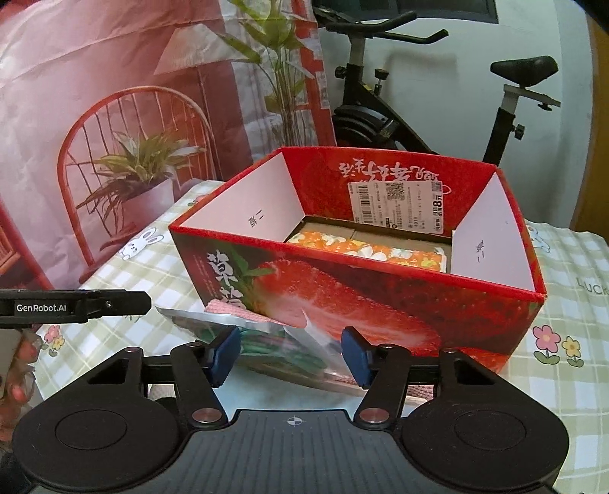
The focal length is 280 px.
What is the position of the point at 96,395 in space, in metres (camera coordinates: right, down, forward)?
(-0.050, 0.033, 0.054)

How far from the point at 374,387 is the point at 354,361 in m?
0.036

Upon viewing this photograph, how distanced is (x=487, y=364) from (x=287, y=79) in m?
0.911

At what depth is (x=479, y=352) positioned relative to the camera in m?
0.163

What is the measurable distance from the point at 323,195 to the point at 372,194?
0.248 ft

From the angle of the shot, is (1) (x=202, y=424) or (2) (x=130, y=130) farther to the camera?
(2) (x=130, y=130)

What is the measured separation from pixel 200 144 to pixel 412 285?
674 mm

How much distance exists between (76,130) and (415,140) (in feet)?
3.418

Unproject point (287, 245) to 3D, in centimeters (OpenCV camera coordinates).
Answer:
(-0.3, -1.4, 19.2)

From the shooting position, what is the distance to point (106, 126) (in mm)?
463

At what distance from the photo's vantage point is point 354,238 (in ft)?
1.318

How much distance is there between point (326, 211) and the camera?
42.2 cm

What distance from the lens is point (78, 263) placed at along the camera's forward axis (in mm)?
522

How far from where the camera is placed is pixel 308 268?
0.628ft

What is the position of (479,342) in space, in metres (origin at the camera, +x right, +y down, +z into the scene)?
(0.127, 0.052, 0.158)

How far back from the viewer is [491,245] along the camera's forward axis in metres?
0.214

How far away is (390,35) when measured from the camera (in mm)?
835

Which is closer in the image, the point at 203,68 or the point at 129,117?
the point at 129,117

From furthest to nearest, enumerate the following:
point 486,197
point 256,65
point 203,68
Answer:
point 256,65, point 203,68, point 486,197

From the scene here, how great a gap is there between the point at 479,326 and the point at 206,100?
74.1 cm

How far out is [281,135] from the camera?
2.766 ft

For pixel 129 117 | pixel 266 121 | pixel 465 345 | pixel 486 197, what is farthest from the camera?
pixel 266 121

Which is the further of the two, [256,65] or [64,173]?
[256,65]
